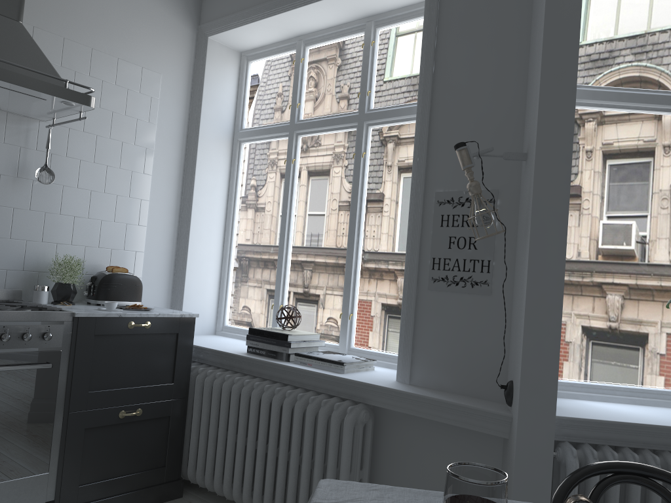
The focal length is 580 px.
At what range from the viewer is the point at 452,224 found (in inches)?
104

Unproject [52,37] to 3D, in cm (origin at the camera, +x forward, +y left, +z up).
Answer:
(325, 158, 120)

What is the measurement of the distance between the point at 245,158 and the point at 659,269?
2679 millimetres

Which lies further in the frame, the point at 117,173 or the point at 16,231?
the point at 117,173

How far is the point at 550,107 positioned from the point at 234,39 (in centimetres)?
252

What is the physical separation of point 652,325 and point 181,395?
2.45m

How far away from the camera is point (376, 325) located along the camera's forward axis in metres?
3.28

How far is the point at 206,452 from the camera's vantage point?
335 centimetres

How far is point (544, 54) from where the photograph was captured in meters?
2.16

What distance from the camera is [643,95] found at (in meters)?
2.73

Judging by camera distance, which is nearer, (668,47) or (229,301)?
(668,47)

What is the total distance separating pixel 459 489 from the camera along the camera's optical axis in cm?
74

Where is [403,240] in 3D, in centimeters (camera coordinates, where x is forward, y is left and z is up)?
(322, -38, 6)

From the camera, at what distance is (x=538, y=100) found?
215 centimetres

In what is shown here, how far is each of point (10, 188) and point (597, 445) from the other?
10.2ft

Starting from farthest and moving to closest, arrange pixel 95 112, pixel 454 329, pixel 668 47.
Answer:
pixel 95 112 → pixel 668 47 → pixel 454 329

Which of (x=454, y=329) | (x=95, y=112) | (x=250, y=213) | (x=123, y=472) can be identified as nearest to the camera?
(x=454, y=329)

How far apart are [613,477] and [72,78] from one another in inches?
130

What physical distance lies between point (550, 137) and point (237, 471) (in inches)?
87.6

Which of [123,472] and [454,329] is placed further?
[123,472]

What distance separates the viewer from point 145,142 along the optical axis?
3722 mm

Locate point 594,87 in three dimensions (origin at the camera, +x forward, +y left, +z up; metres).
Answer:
(2.76, -1.23, 0.78)

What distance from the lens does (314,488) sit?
2.69 meters
